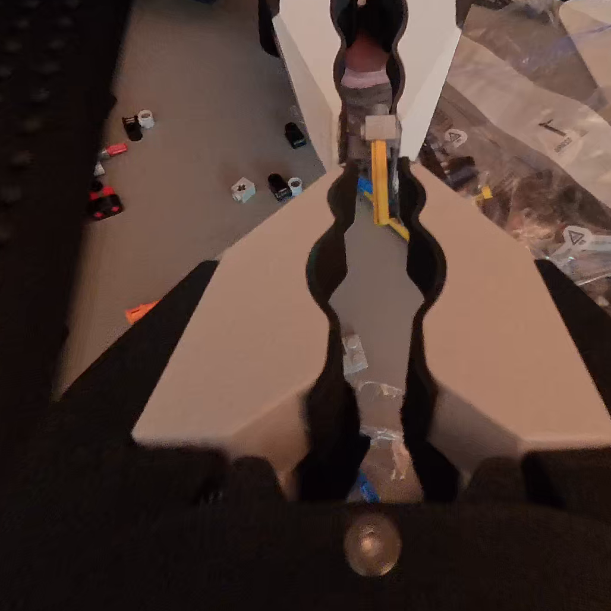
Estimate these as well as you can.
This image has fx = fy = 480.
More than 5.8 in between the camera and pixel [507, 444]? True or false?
false
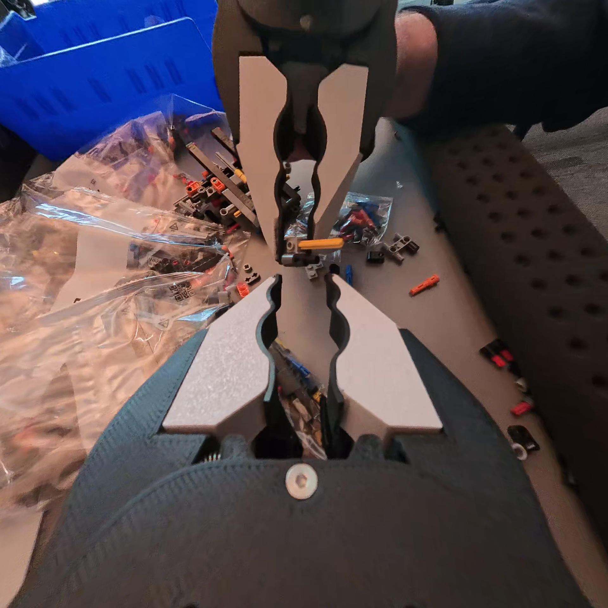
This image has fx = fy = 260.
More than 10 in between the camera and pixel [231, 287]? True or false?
false
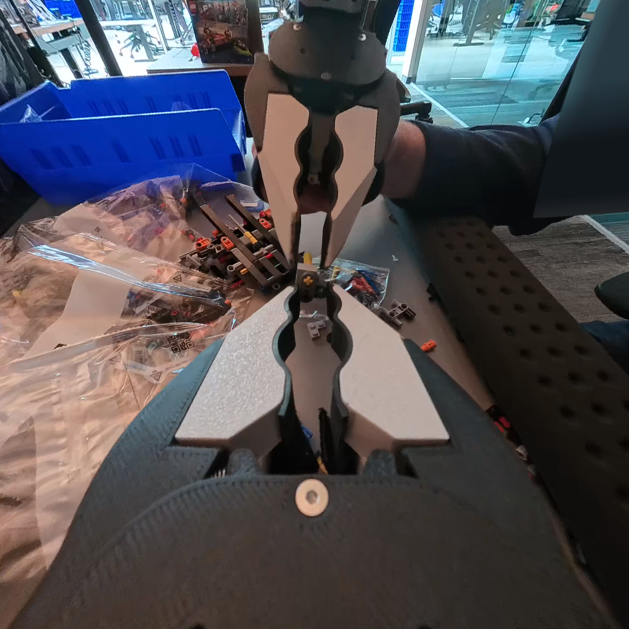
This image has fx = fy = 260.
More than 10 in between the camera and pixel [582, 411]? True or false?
false
